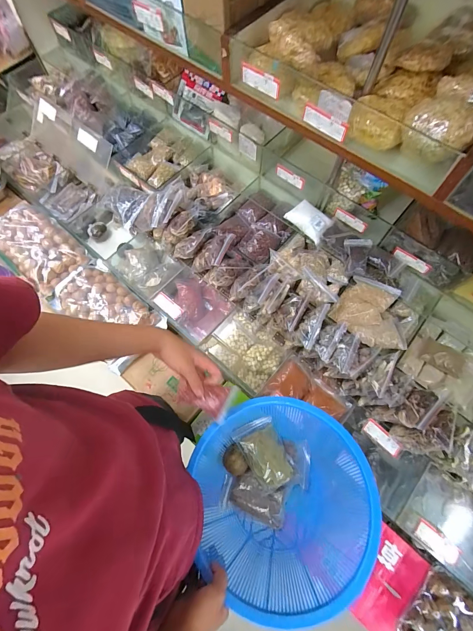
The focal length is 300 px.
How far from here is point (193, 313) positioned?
34.90 inches

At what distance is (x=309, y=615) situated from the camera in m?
0.458

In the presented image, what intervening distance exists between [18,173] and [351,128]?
3.551 feet

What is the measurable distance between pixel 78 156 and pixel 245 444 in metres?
1.134

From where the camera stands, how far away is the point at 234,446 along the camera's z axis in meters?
0.642

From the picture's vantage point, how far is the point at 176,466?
1.576 ft

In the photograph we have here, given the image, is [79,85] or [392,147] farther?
[79,85]

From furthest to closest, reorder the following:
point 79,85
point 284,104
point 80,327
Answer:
1. point 79,85
2. point 284,104
3. point 80,327

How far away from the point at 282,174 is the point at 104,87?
763mm

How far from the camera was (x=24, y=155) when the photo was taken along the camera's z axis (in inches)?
41.32

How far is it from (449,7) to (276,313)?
2.139ft

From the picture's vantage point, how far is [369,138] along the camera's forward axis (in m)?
0.503

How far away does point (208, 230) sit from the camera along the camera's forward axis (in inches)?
32.14

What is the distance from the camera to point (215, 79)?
2.006 feet

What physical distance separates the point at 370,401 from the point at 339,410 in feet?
0.250

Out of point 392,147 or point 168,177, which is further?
point 168,177

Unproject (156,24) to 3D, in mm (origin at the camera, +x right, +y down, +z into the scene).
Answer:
(-164, -598, 616)

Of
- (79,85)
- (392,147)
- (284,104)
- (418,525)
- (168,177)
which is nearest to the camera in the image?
(392,147)

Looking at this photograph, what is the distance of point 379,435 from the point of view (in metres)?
0.711

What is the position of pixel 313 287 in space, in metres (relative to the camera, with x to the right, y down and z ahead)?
(0.190, -0.070, 0.739)

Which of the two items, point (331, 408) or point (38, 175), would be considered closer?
point (331, 408)

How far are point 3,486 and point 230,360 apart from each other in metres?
0.658

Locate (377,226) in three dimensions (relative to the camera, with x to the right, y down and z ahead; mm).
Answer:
(379, -241, 803)
